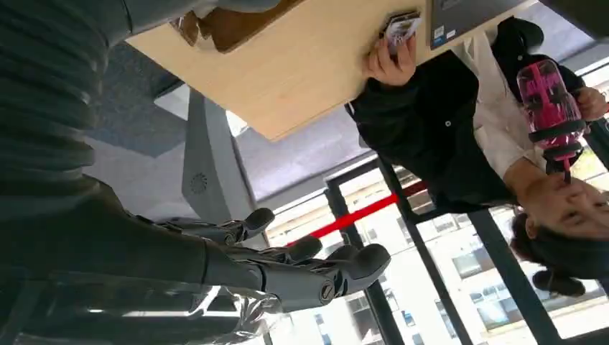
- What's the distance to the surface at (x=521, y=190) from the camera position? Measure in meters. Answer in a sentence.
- I'd estimate 0.787 m.
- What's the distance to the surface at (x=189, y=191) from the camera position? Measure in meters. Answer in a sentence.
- I'd estimate 1.358 m.
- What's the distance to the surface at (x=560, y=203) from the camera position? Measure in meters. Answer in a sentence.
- I'd estimate 0.732 m.
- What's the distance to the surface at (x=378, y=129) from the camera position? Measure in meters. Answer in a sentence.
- I'd estimate 0.732 m.
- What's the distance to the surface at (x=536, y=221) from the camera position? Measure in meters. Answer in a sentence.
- I'd estimate 0.767 m.
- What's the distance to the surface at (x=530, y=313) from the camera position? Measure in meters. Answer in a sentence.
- I'd estimate 2.581 m.
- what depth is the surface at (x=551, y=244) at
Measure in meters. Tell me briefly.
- Roughly 0.734 m.
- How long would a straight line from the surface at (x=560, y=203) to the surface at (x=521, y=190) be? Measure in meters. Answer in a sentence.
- The distance is about 0.083 m.
